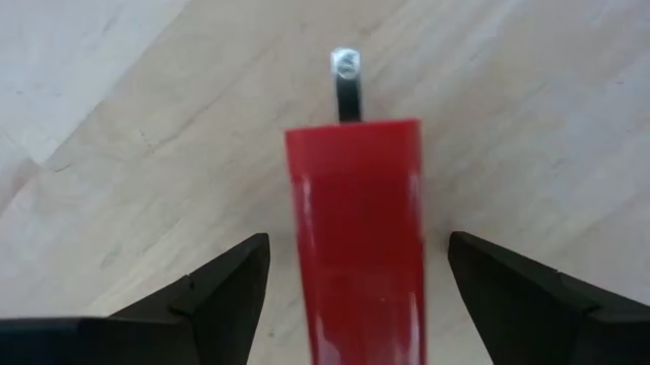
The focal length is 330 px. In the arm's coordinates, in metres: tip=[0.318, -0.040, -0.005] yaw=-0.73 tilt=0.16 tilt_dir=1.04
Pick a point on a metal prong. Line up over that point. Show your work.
Metal prong: pixel (345, 85)
Spot straight below the gripper: (358, 242)
Error right in the image ≈ -0.004 m
Error up in the image ≈ 0.051 m
Image right, in the arm's axes = (cos(yaw), sin(yaw)) = (cos(-0.73), sin(-0.73)) = (0.745, -0.667)
Image up, in the arm's axes = (-sin(yaw), cos(yaw)) = (0.667, 0.745)
Move = error right × image right + error up × image up = -0.004 × (0.745, -0.667) + 0.051 × (0.667, 0.745) = (0.031, 0.041) m
Goal = tip + move = (0.318, -0.040) + (0.031, 0.041) = (0.349, 0.001) m
Length of the move = √(0.031² + 0.041²) = 0.051 m
Lined up already (within 0.02 m)? 0.051 ≥ 0.02, so no
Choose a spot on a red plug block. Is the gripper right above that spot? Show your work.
Red plug block: pixel (354, 183)
Spot straight below the gripper: (358, 242)
Error right in the image ≈ -0.001 m
Error up in the image ≈ 0.021 m
Image right, in the arm's axes = (cos(yaw), sin(yaw)) = (cos(-0.73), sin(-0.73)) = (0.745, -0.667)
Image up, in the arm's axes = (-sin(yaw), cos(yaw)) = (0.667, 0.745)
Move = error right × image right + error up × image up = -0.001 × (0.745, -0.667) + 0.021 × (0.667, 0.745) = (0.013, 0.016) m
Goal = tip + move = (0.318, -0.040) + (0.013, 0.016) = (0.331, -0.024) m
Length of the move = √(0.013² + 0.016²) = 0.021 m
Lined up (within 0.02 m)? 0.021 ≥ 0.02, so no
